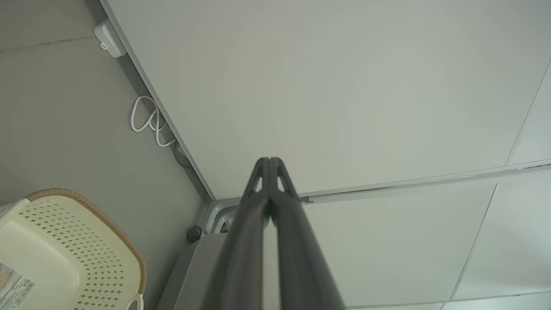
1. i need the depth for the point at <484, 254>
In m, please. A rough figure will do. Tell me briefly.
Roughly 1.06 metres.
2. Which lies at the greater depth: the point at <388, 56> or the point at <46, 267>? Tell me briefly.
Probably the point at <388, 56>.
3. What's the depth of the point at <44, 236> in this frame, in m? A rough figure will do. Answer in a sentence.
The point at <44, 236> sits about 0.39 metres away.
4. Camera-to-point at <236, 70> range, in m? A rough figure will do. Tell me briefly.
Approximately 0.63 metres.
5. How much depth separates the point at <430, 119> from the point at <484, 185>, in m? A rough figure will do. Answer in a sentence.
It's 0.13 metres deeper.
6. Estimate the distance that separates the point at <484, 185> and the point at <44, 236>. In m, please. A rough figure will do. Answer in a sentence.
It comes to 1.34 metres.
